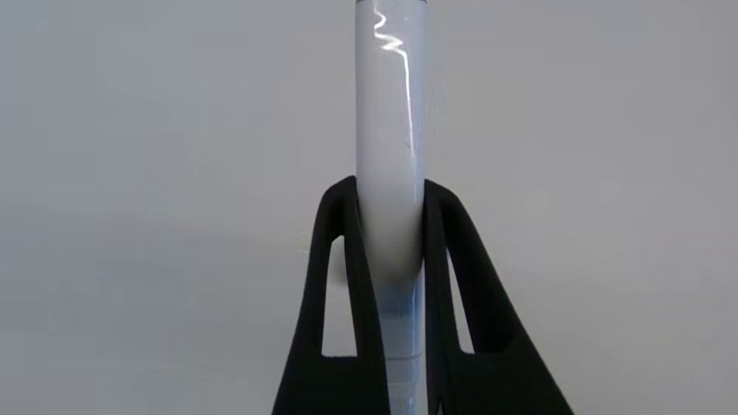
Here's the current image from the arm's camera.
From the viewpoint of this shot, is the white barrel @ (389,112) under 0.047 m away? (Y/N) N
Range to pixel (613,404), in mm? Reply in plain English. The range from the camera to pixel (613,404) is 310 mm.
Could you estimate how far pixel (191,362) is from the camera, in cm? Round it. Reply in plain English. The z-distance from the camera to pixel (191,362) is 33 cm.
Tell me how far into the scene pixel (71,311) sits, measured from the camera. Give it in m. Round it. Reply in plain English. The z-distance from the camera to pixel (71,311) is 0.34 m.
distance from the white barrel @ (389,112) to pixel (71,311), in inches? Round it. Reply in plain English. The segment joining the white barrel @ (389,112) and pixel (71,311) has a length of 13 in.
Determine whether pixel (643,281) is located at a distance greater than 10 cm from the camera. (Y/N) Y
